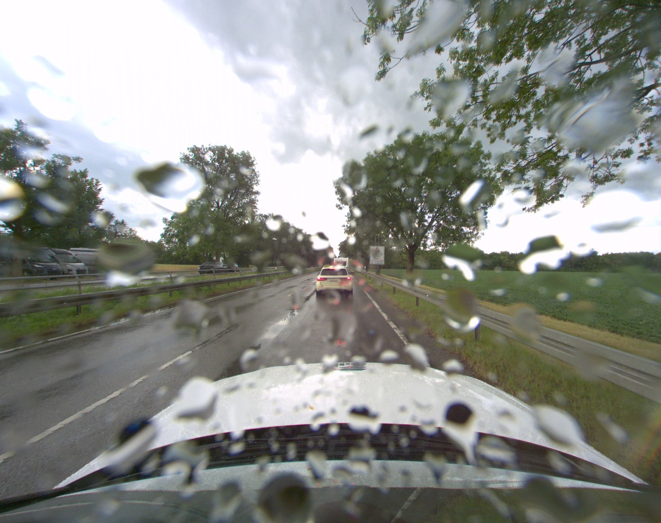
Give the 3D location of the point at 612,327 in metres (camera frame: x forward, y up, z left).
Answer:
(10.72, -2.77, -12.02)

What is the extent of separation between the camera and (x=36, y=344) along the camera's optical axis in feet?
18.6

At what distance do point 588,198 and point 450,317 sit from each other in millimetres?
5589

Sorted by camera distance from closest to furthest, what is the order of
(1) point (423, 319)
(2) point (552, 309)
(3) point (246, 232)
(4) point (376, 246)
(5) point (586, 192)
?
(1) point (423, 319)
(5) point (586, 192)
(2) point (552, 309)
(4) point (376, 246)
(3) point (246, 232)

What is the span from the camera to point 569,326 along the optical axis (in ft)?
34.5

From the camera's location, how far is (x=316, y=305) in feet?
32.7

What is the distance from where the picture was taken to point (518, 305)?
55.5ft

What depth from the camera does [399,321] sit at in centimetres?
698

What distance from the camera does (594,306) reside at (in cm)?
1491

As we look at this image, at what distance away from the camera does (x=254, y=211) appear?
5350 centimetres

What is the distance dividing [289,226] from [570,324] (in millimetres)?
63249

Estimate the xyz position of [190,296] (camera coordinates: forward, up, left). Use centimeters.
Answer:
(1263, -164, 657)

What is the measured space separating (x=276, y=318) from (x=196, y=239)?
43204mm

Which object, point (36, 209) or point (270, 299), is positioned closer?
point (270, 299)

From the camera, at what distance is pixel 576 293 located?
24246 millimetres

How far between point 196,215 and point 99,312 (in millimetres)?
40715

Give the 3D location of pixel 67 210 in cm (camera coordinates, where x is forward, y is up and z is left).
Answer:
(1985, 363, 1901)

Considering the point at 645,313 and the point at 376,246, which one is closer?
the point at 645,313

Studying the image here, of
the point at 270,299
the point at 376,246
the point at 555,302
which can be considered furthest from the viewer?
the point at 376,246

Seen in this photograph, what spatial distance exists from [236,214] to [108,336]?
149ft

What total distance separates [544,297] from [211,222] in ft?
158

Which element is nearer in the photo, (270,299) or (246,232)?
(270,299)

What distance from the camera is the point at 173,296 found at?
471 inches
